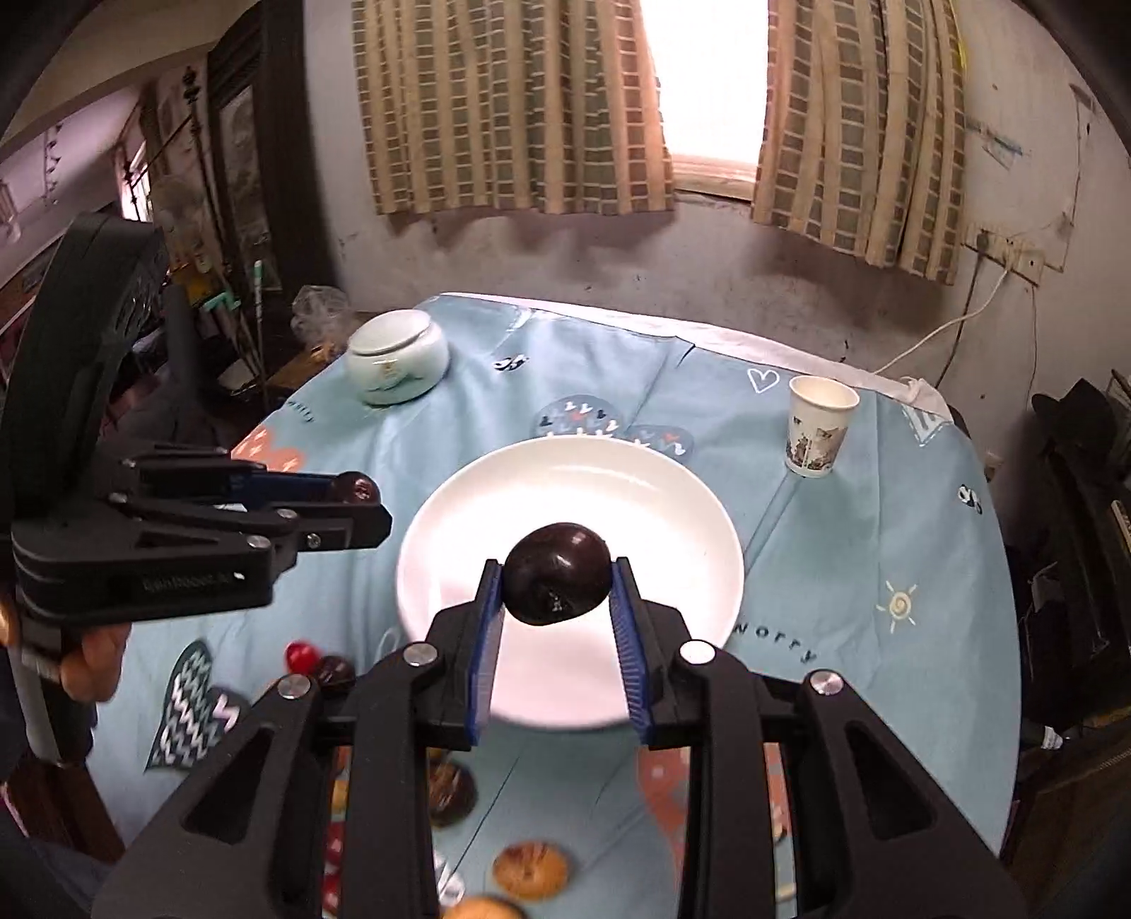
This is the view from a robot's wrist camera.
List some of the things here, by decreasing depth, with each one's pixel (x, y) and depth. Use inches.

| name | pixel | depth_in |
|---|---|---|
| clear plastic bag | [323, 319] | 41.1 |
| white ceramic jar | [397, 356] | 18.4 |
| white plate | [682, 547] | 13.0 |
| white paper cup | [822, 409] | 12.9 |
| red cherry | [302, 657] | 10.1 |
| brown cookie | [452, 790] | 7.7 |

